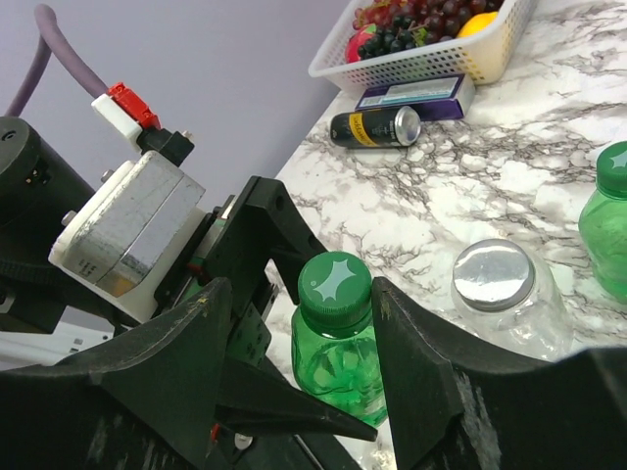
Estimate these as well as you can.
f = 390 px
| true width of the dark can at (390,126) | 55 mm |
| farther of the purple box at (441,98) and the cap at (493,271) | the purple box |
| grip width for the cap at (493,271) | 52 mm |
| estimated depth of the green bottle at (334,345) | 170 mm |
